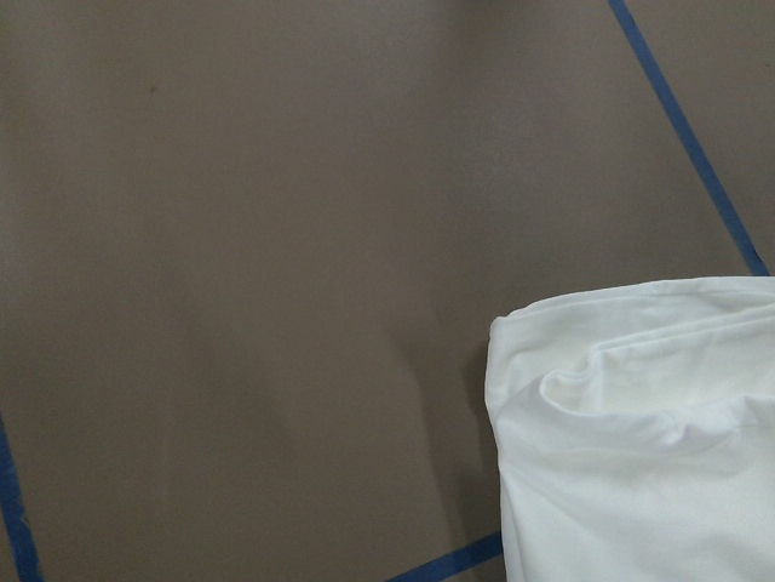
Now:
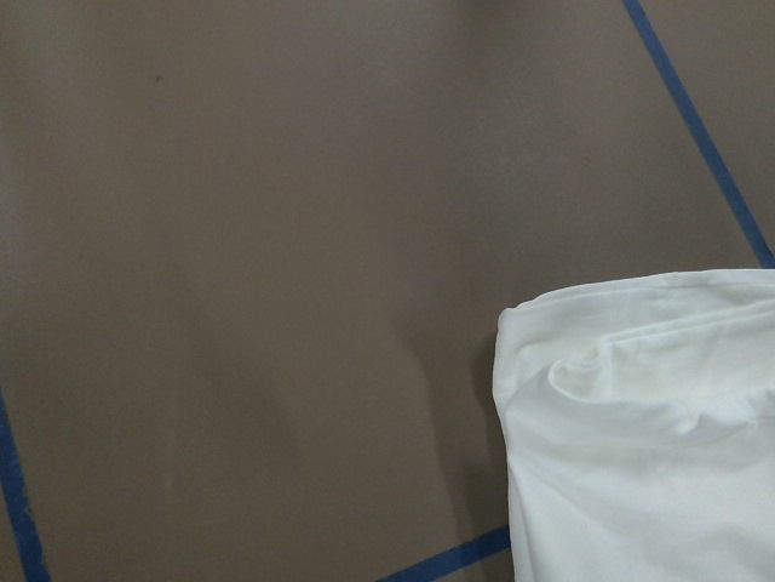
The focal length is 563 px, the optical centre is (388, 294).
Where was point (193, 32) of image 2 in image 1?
[187, 42]
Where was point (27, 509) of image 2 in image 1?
[23, 518]
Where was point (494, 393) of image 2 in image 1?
[487, 400]
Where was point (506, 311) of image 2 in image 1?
[498, 319]
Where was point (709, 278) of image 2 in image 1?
[698, 285]
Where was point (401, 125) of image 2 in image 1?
[394, 134]
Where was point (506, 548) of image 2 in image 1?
[498, 555]
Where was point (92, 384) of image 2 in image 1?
[88, 393]
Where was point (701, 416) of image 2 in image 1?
[687, 427]
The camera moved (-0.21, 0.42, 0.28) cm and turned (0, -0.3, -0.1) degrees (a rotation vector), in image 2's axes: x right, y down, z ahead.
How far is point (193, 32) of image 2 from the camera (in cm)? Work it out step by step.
Match in image 1: (187, 42)
Lens distortion: small
Without the rotation = (187, 42) rotated by (0, 0.3, 0.1) degrees = (191, 42)
Parallax in y = 42 - 32 = 10 px
Pixels from centre = 42 - 294 = -252 px
Depth = (focal length · move down - pixels from centre · move ahead) / parallax = (563 · 0.42 - (-252) · 0.28) / 10 = (236.46 - (-70.56)) / 10 = 307.02 / 10 = 30.7 cm
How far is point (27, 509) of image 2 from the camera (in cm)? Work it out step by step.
Match in image 1: (23, 518)
Lens distortion: small
Without the rotation = (23, 518) rotated by (0, 0.3, 0.1) degrees = (27, 517)
Parallax in y = 517 - 509 = 8 px, too small to triangulate
Depth ≈ 26.0 cm
